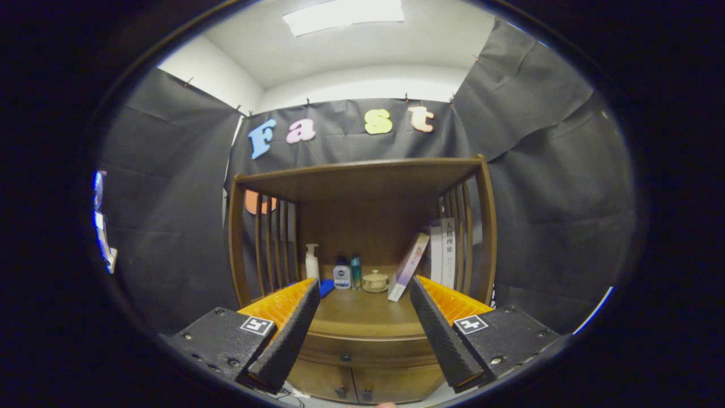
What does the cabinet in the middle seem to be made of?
Brown wood
depth of the spot @ (362, 311)
Round it.
About 42 centimeters
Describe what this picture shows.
A fisheye view from a gripper with two dark and orange jaws faces a wooden cabinet holding bottles, a small pot and books, with dark sheets and colourful letters hung behind it.
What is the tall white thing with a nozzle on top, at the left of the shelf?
It is a white pump bottle.
Distance, the white book @ (447, 252) to the shelf @ (362, 226)? Round it.
About 31 centimeters
